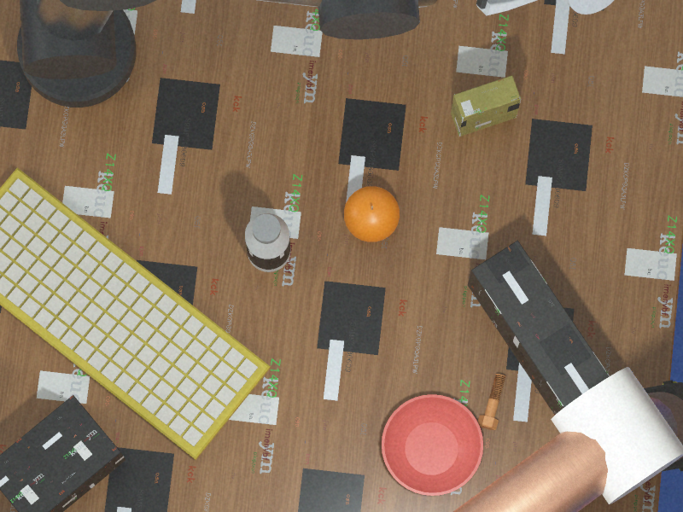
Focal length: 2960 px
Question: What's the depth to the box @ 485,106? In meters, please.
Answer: around 3.2 meters

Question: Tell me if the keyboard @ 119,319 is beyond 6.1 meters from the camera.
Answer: no

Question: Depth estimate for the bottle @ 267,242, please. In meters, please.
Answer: around 3.1 meters

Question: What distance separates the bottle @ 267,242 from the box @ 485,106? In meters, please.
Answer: around 0.3 meters

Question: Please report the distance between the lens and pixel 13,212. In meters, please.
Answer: around 3.3 meters

